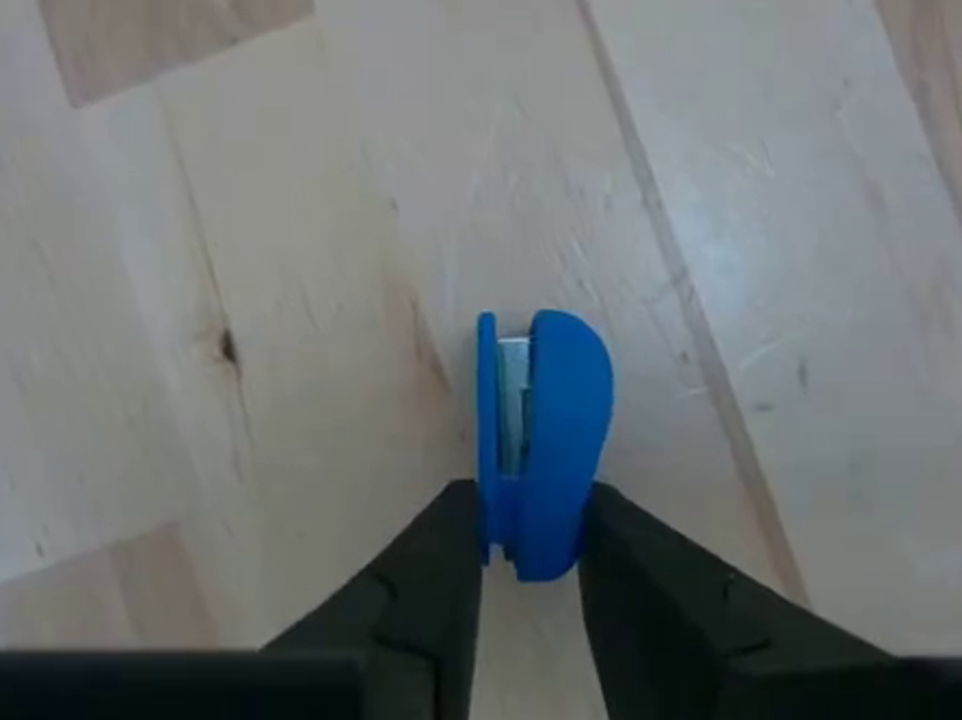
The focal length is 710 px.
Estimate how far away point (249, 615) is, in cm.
11.9
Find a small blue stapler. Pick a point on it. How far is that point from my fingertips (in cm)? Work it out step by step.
Where the fingertips would meet: pixel (532, 509), depth ≈ 10.9 cm
Small blue stapler: pixel (537, 440), depth ≈ 9.9 cm
Forward = object depth - fingertip depth = 9.9 - 10.9 = -1.0 cm
Right of the fingertips ≈ 0.0 cm
Down from the fingertips ≈ -1.1 cm
Distance = sqrt(forward^2 + right^2 + down^2) = sqrt((-1.0)^2 + 0.0^2 + (-1.1)^2) = 1.5 cm
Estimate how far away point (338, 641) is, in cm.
6.1
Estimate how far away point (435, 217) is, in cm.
11.8
